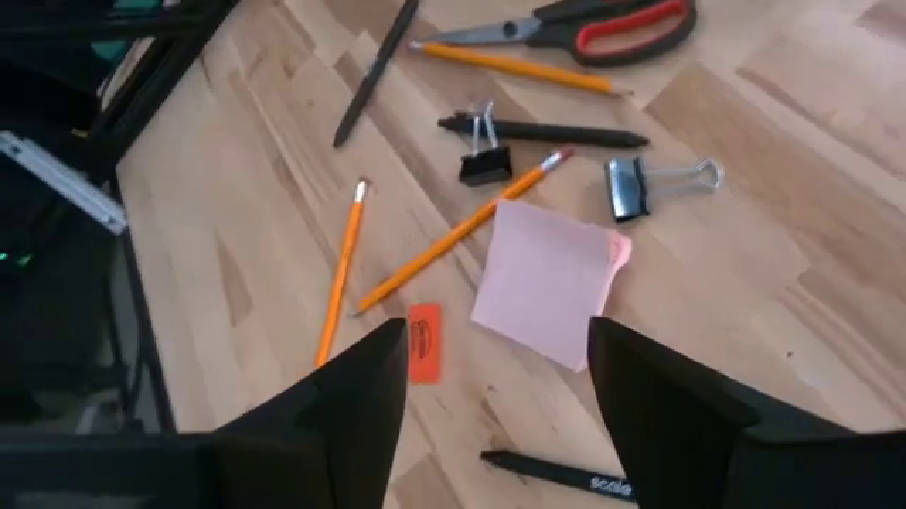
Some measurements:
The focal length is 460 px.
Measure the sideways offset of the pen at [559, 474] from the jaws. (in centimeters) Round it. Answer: right by 4 cm
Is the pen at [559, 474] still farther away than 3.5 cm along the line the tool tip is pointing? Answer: yes
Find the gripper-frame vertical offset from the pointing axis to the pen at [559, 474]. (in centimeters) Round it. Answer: down by 13 cm
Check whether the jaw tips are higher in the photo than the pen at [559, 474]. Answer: yes
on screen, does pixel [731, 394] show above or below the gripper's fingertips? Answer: below
